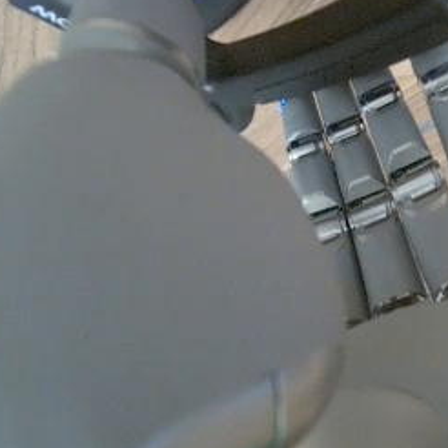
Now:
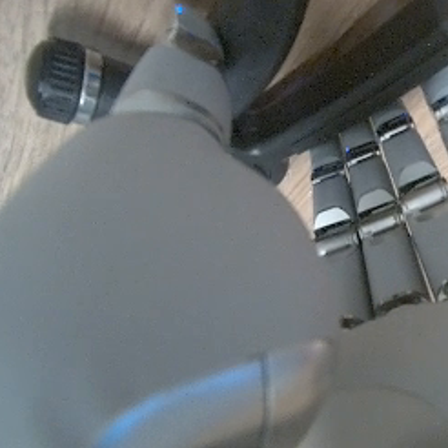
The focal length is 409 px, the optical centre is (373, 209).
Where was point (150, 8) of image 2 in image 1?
out of view
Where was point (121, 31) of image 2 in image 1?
out of view
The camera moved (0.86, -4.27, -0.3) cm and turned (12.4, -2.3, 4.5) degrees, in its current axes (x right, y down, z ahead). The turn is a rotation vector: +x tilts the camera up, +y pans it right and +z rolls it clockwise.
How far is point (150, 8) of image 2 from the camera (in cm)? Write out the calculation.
Match in image 1: out of view, so can't triangulate
Depth by eye: about 13.4 cm
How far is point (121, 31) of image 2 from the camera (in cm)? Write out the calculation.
Match in image 1: out of view, so can't triangulate
Depth by eye: about 13.8 cm
